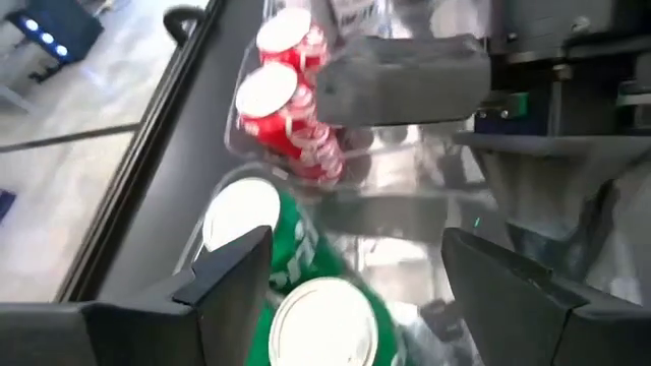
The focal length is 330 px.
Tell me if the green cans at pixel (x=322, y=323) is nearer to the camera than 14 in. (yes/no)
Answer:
yes
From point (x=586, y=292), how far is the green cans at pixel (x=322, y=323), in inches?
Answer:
roughly 4.6 in
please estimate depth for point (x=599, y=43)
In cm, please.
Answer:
About 9.3 cm.
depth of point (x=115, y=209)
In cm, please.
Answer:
Depth: 44.7 cm.
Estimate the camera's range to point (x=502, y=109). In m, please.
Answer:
Around 0.114 m.
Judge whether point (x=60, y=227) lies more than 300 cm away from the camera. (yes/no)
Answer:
no
